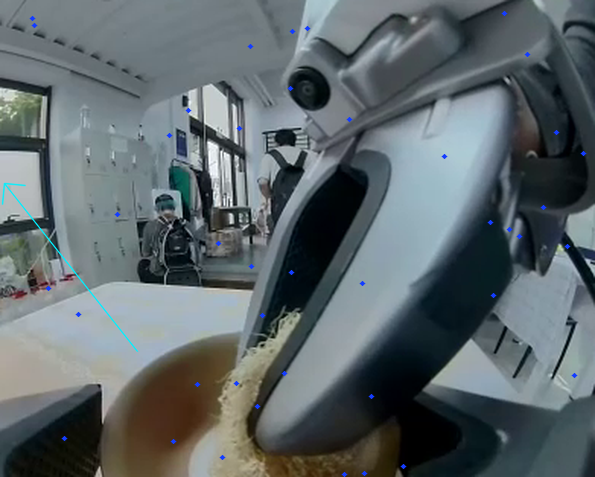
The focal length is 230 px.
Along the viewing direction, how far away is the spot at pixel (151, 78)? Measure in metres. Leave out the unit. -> 2.52
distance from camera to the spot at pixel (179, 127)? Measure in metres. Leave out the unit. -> 3.57
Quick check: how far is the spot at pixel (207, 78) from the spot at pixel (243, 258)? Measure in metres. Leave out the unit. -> 2.41
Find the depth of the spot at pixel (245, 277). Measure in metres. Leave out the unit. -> 2.57
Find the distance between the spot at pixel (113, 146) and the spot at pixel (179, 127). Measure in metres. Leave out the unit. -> 2.06
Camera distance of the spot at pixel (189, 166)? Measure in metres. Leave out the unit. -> 3.44
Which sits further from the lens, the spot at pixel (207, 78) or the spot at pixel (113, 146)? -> spot at pixel (207, 78)
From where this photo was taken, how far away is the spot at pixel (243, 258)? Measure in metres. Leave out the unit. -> 3.22
